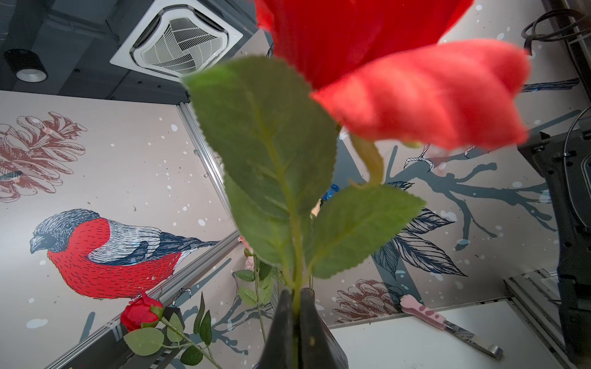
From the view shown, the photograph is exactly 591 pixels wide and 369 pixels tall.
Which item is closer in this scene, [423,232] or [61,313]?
[61,313]

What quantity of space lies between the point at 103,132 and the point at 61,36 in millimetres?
2052

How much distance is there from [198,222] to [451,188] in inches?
30.73

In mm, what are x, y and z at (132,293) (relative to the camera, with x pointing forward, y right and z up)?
(496, -386, -255)

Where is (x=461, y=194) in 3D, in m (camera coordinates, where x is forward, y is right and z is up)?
(0.561, 0.453, -0.038)

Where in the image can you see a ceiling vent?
(178, 41)

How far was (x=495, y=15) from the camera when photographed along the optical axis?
0.473m

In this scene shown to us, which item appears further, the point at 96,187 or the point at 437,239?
the point at 437,239

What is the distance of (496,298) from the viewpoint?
588 millimetres

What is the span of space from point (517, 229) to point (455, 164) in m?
0.220

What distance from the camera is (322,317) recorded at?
0.803 m

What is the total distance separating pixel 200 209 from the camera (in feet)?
2.424

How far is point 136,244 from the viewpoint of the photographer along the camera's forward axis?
0.541m

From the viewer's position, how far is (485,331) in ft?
1.593

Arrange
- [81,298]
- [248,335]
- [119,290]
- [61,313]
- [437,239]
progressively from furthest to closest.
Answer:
1. [248,335]
2. [437,239]
3. [119,290]
4. [81,298]
5. [61,313]

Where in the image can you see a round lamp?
[30, 68]

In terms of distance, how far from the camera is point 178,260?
61.0 cm

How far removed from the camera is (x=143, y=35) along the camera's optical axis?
1801 millimetres

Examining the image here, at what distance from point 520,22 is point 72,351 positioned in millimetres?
1078
